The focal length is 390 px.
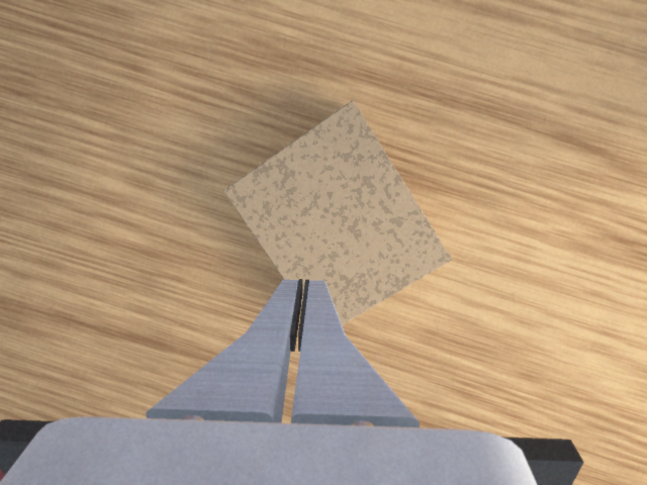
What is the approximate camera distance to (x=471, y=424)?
29.5cm

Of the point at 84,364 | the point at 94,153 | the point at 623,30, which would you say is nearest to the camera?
the point at 623,30

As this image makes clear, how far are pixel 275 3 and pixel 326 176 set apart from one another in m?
0.122

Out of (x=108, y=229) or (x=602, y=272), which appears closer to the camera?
(x=602, y=272)

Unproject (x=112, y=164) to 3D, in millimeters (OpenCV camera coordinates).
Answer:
(-152, -56, 280)

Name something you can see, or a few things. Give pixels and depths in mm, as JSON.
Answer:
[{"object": "box", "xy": [339, 215], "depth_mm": 236}]

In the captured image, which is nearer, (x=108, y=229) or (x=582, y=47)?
(x=582, y=47)

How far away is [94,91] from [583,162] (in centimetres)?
33.6

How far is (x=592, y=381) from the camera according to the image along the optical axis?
28.2 cm

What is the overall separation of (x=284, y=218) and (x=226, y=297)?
0.299 feet

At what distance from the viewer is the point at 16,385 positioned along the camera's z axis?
32.0 cm

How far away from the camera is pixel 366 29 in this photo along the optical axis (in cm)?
25.1

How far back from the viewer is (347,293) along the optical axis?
245 millimetres

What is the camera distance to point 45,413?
1.060ft

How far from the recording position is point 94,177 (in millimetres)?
283

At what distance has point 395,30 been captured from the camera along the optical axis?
25.0 centimetres

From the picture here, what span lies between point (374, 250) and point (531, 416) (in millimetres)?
184

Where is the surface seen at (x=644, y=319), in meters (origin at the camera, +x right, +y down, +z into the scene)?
(0.224, 0.054, 0.271)
